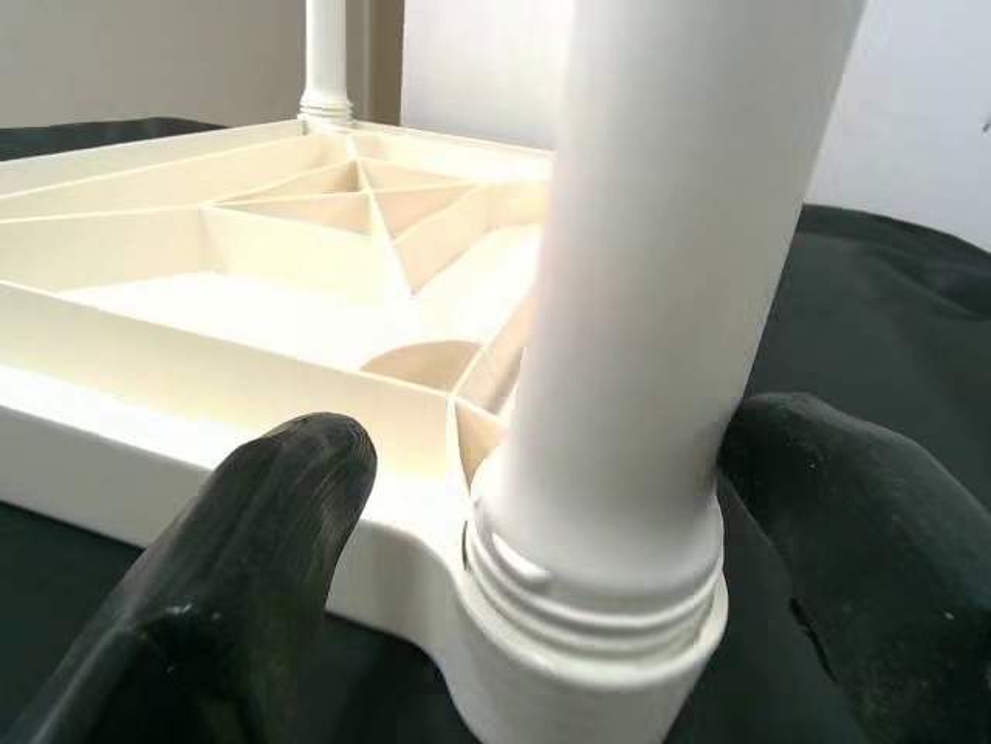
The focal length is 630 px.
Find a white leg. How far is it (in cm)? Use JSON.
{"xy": [325, 101], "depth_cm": 51.0}
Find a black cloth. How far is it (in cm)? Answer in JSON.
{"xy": [878, 316], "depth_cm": 31.4}
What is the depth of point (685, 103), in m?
0.069
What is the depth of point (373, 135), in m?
0.485
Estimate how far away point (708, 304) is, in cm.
7.7
